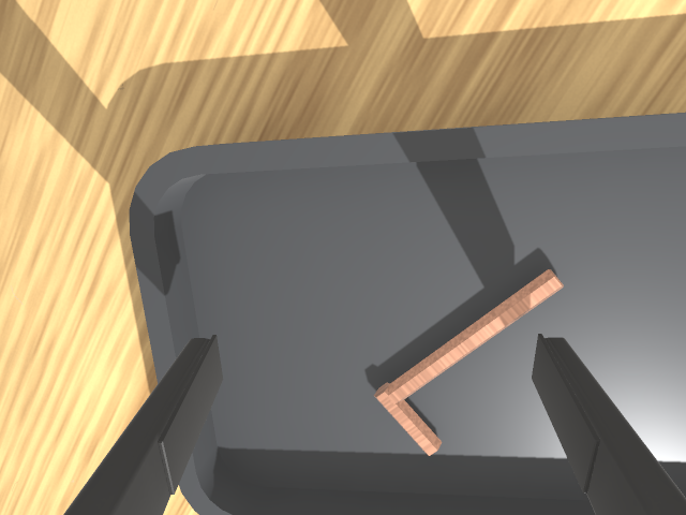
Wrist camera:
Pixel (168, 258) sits 14.9 centimetres from the camera.
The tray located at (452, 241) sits 14.1 centimetres from the camera.
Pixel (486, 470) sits 15.7 centimetres from the camera.
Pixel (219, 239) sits 15.5 centimetres from the camera.
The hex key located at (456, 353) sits 14.3 centimetres from the camera.
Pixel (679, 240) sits 12.9 centimetres from the camera.
